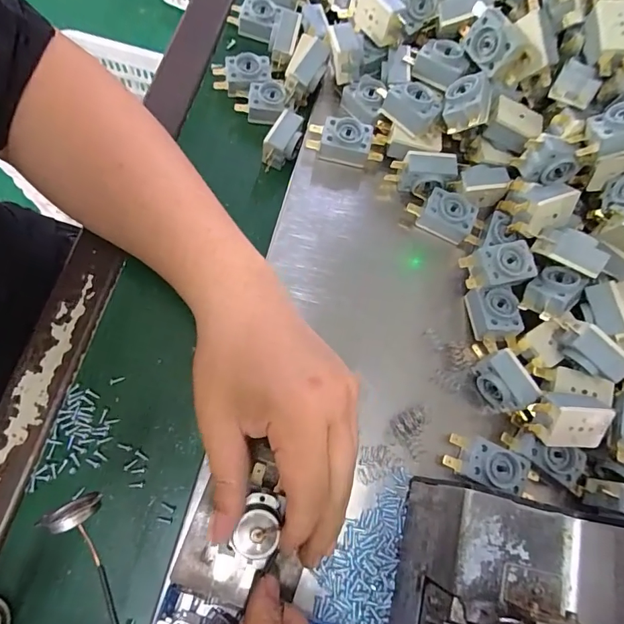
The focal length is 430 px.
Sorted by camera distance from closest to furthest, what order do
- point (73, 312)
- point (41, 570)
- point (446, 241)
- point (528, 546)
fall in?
1. point (528, 546)
2. point (41, 570)
3. point (73, 312)
4. point (446, 241)

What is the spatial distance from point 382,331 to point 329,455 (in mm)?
122

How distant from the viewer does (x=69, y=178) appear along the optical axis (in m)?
0.264

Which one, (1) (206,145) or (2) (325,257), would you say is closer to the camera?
(2) (325,257)

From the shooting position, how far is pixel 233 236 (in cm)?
25.9

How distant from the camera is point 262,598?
0.193 meters

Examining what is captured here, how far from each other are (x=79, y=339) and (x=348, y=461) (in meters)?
0.205

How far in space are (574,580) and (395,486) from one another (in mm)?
99

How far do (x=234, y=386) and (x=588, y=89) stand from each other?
302 mm

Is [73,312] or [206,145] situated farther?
[206,145]

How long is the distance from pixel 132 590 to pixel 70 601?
0.034 meters

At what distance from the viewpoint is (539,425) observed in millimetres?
265

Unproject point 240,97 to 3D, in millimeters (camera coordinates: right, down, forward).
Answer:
(-61, -180, 370)

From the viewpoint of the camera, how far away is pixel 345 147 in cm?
32.5

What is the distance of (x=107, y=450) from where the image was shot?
273mm

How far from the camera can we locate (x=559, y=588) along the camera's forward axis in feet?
0.623

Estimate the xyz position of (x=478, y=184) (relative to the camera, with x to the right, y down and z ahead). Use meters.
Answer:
(0.118, -0.091, 0.321)

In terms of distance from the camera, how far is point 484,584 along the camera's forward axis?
0.611ft

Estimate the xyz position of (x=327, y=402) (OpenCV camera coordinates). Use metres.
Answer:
(0.007, 0.042, 0.200)

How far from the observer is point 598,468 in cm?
28.6

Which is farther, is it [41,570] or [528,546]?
[41,570]

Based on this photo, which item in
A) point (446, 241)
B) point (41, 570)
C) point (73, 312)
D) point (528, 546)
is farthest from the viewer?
point (446, 241)

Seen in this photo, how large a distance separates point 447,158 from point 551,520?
24.1cm
